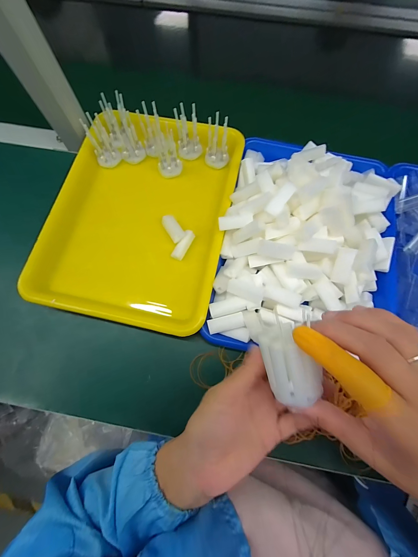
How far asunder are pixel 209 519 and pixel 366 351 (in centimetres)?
19.1

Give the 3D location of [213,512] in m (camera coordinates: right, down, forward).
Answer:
(0.004, 0.203, 0.210)

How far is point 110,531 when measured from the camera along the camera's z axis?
0.210m

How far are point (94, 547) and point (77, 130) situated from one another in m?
0.513

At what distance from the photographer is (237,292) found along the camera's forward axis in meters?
0.300

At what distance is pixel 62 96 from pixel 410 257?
21.58 inches

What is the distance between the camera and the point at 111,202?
0.383 m

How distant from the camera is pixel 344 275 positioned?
1.004ft

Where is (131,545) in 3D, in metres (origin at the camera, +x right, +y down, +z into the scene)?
(-0.069, 0.238, 0.214)

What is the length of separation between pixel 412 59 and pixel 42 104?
8.570 feet

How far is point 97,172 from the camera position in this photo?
39.2 centimetres

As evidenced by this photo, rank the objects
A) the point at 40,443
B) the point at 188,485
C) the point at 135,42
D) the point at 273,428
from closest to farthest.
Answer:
the point at 188,485, the point at 273,428, the point at 40,443, the point at 135,42

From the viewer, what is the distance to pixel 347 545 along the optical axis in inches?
7.98

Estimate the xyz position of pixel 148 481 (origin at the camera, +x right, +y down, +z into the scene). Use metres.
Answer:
(-0.054, 0.179, 0.212)

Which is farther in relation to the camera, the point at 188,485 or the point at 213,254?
the point at 213,254

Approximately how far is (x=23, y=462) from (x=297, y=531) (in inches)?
39.07

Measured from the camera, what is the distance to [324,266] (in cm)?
32.3

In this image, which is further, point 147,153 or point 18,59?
point 147,153

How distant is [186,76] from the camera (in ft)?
3.560

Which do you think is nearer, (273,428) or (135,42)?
(273,428)

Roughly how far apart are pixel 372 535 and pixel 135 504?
0.215 m

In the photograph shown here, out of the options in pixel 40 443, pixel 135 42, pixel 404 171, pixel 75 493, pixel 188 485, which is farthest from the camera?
pixel 135 42

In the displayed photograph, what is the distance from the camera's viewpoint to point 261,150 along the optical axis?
0.396 metres
